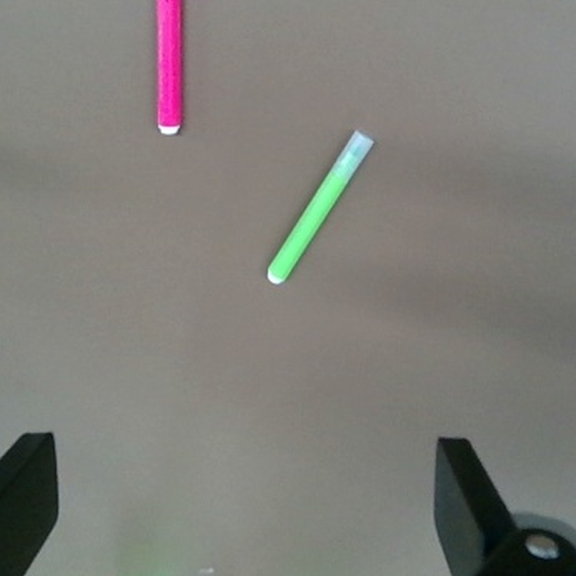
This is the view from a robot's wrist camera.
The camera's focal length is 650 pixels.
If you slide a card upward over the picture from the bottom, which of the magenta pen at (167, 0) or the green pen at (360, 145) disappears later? the magenta pen
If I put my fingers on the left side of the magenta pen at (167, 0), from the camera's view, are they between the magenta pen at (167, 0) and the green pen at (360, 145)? no
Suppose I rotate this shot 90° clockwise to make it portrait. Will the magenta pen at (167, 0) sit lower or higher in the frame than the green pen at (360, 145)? higher
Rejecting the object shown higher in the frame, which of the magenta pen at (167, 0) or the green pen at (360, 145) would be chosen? the green pen
